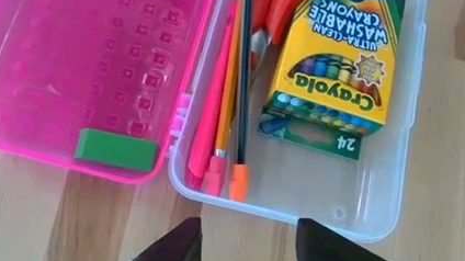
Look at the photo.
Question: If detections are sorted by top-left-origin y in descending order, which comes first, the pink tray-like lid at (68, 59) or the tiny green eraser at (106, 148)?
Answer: The tiny green eraser

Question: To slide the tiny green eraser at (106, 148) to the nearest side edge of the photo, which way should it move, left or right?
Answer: Left

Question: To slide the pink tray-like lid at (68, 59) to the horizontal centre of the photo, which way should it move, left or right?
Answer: Right

